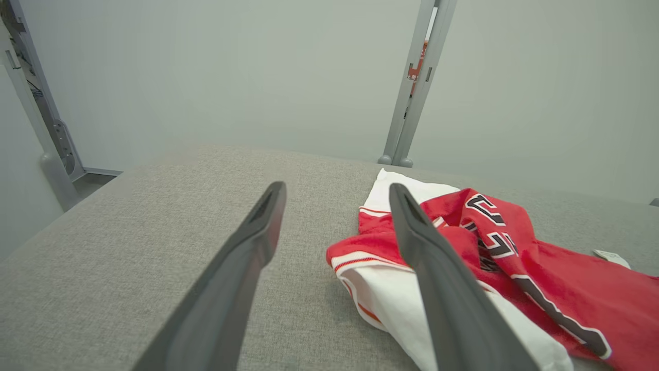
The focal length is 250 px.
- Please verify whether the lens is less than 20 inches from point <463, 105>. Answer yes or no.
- no
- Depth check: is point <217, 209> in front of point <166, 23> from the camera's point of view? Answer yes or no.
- yes
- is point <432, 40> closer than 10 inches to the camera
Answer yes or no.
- no
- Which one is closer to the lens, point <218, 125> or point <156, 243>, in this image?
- point <156, 243>
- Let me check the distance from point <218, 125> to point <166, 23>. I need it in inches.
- ~10.5 inches
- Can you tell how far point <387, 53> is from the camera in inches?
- ~24.0 inches
